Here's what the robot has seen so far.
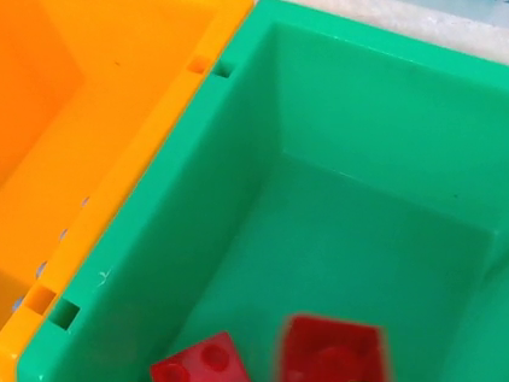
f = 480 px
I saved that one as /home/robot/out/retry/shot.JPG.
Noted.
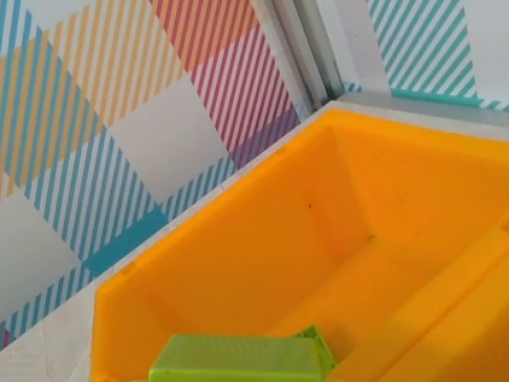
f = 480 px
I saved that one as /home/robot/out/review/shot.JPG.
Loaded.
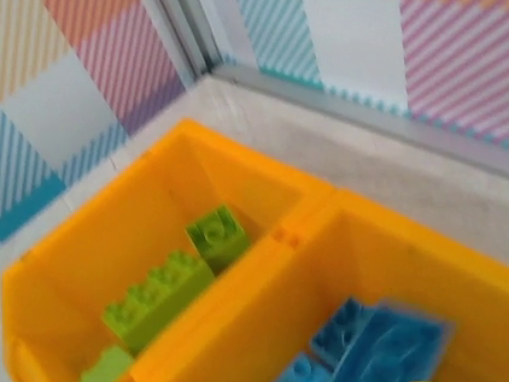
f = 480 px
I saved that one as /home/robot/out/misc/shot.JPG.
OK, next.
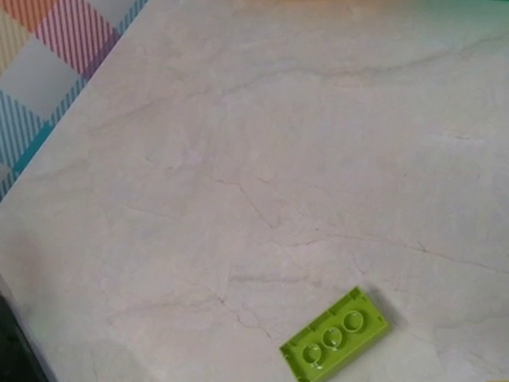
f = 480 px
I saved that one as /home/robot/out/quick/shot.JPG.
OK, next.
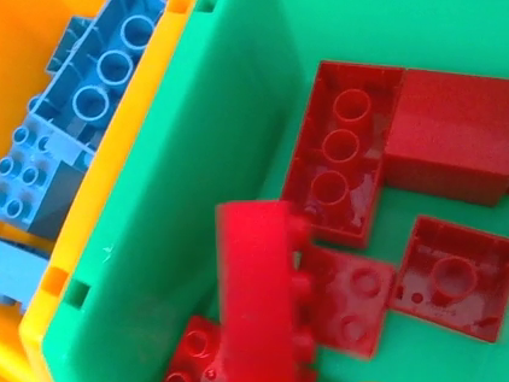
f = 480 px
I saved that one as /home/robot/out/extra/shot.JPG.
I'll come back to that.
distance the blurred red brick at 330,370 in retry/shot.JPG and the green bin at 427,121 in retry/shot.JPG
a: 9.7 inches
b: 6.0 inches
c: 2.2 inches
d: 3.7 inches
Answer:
d
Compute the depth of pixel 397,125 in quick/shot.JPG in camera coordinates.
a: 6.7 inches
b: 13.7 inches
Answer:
b
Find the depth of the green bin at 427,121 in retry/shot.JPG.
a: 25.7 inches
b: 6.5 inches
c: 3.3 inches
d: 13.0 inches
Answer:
b
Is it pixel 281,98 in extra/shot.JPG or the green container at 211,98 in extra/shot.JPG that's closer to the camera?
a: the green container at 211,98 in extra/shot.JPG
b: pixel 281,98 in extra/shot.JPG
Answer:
a
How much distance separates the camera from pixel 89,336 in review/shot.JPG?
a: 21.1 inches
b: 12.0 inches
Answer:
b
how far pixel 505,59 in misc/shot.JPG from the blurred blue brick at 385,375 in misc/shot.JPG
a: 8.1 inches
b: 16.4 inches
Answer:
a
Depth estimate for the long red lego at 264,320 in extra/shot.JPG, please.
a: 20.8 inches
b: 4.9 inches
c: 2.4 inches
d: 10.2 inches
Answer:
b
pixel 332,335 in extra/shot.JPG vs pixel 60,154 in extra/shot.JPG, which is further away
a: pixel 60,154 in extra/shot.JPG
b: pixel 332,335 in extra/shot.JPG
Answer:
a
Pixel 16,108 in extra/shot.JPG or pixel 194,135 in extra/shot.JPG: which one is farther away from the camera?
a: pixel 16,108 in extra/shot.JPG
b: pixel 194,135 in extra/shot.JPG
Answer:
a
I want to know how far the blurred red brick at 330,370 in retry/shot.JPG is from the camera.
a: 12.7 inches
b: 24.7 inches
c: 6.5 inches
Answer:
c
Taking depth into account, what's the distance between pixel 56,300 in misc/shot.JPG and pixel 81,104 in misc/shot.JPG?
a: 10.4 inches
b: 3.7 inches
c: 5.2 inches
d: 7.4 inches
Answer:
a
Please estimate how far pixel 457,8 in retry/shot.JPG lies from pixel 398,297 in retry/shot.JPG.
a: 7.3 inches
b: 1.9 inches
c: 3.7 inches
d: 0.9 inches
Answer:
a
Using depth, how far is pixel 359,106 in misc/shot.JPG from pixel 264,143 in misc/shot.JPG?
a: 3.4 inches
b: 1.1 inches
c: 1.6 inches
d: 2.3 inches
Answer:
a
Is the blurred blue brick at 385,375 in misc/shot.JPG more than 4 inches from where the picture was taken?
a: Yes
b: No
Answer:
a
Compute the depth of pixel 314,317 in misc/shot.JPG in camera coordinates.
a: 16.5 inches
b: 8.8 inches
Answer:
b
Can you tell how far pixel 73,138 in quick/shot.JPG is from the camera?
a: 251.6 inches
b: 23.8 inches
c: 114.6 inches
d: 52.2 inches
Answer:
b
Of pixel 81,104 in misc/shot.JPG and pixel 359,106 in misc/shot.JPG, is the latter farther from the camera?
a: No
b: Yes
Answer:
a
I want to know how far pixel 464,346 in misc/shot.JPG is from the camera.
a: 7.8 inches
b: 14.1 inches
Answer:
a
